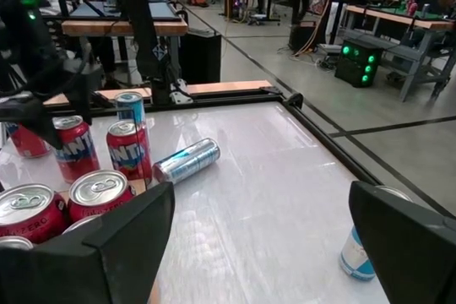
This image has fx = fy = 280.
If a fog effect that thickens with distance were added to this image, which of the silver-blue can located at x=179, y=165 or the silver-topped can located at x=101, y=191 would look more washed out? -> the silver-blue can
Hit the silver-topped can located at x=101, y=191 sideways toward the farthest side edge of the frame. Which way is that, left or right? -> right
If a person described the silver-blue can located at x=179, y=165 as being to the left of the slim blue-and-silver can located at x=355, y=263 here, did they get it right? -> yes
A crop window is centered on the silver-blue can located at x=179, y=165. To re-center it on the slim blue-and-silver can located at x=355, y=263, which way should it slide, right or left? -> right
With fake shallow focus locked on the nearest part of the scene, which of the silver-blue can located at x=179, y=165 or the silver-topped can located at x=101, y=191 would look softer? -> the silver-blue can
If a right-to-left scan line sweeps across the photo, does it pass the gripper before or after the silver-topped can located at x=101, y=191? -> before
